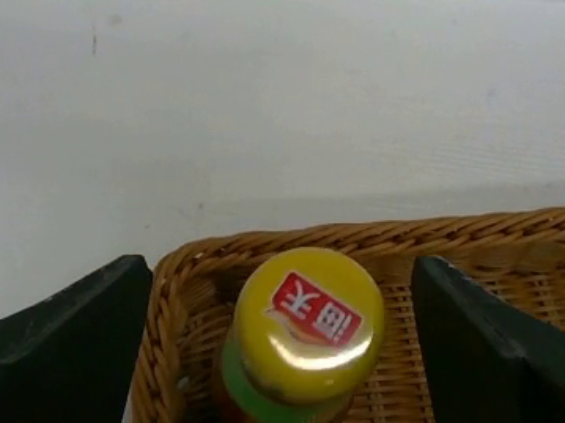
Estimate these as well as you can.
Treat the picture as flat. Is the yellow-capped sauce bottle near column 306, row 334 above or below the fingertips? below
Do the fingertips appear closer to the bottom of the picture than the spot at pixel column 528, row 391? no
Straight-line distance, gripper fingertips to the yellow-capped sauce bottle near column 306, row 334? 23 mm
